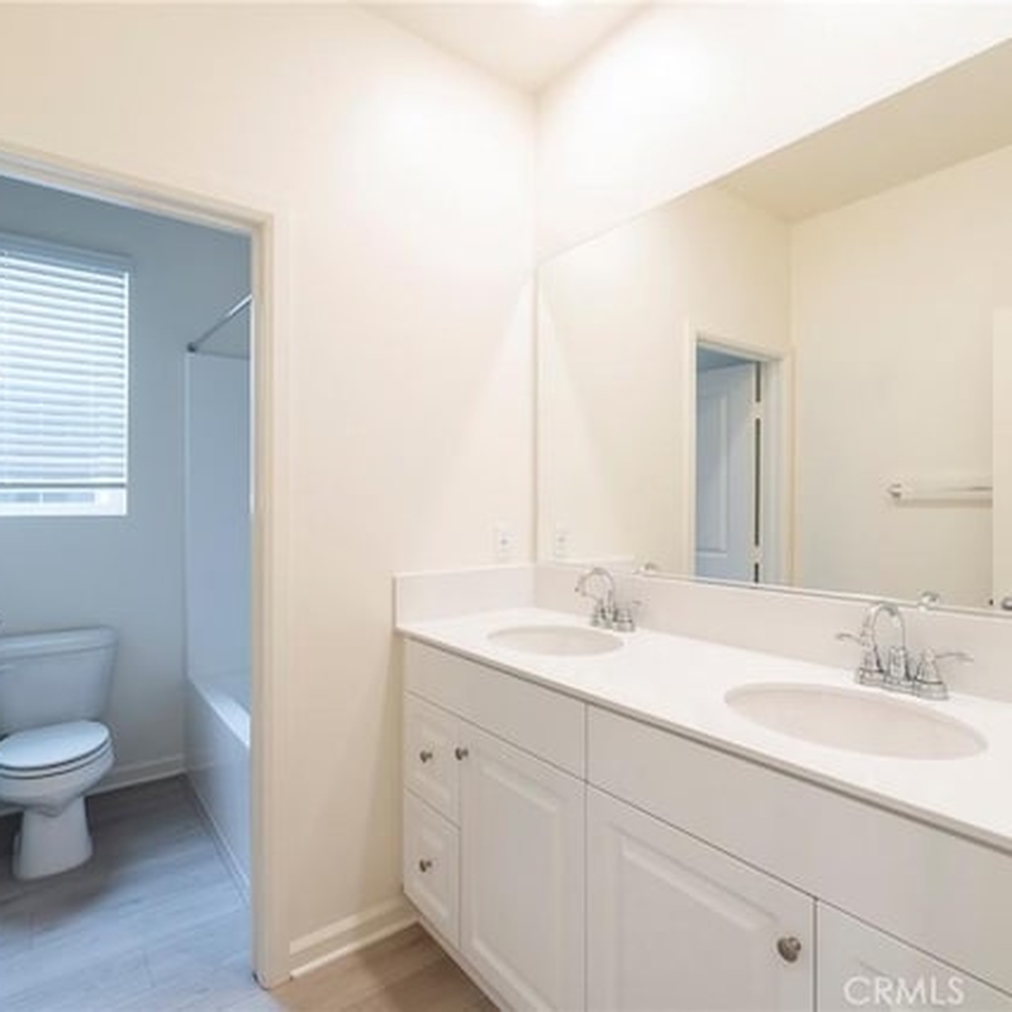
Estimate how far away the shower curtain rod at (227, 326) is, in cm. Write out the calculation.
Edge pixels: (186, 344), (248, 344)
True span ≈ 27.2 cm
Apparent span = 248 - 186 = 62 px
Focal length ≈ 630 px
Distance = focal length * true span / apparent span = 630 * 27.2 / 62 = 276.4 cm
